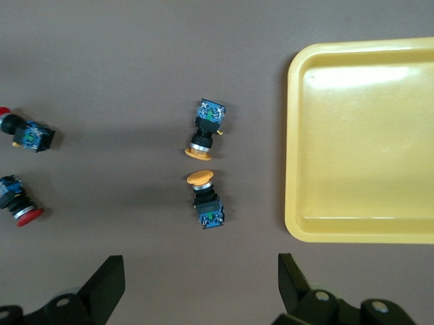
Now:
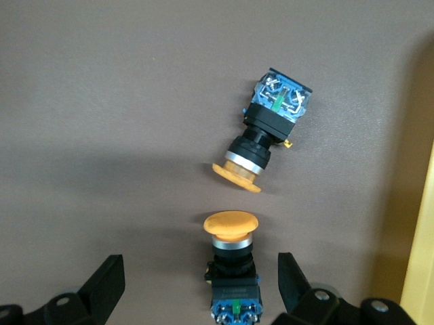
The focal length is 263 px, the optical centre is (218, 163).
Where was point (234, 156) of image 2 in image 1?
[193, 145]
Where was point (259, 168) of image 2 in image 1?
[207, 149]
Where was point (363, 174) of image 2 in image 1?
[264, 140]
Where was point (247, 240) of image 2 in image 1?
[209, 183]
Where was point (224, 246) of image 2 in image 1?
[198, 188]
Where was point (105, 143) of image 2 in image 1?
[127, 148]
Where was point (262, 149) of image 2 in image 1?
[206, 139]
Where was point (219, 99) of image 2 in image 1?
[182, 113]
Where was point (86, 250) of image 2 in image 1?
[131, 204]
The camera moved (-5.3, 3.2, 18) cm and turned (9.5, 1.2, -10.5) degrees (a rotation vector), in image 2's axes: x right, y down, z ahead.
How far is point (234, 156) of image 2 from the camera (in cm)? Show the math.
Same point in image 1: (193, 145)
Lens distortion: small
Without the rotation = (193, 145) rotated by (-9.5, -1.2, 10.5) degrees = (187, 184)
Disparity in x = 187 - 234 = -47 px
Pixels from centre = 187 - 218 = -31 px
Depth = (focal length * move right - pixels from centre * move ahead) / disparity = (263 * (-5.3) - (-31) * 18) / (-47) = (-1393.9 - (-558)) / (-47) = -835.9 / (-47) = 17.8 cm
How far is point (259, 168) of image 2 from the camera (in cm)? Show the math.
Same point in image 1: (207, 149)
Lens distortion: small
Without the rotation = (207, 149) rotated by (-9.5, -1.2, 10.5) degrees = (200, 190)
Disparity in x = 200 - 259 = -59 px
Pixels from centre = 200 - 218 = -18 px
Depth = (focal length * move right - pixels from centre * move ahead) / disparity = (263 * (-5.3) - (-18) * 18) / (-59) = (-1393.9 - (-324)) / (-59) = -1069.9 / (-59) = 18.1 cm
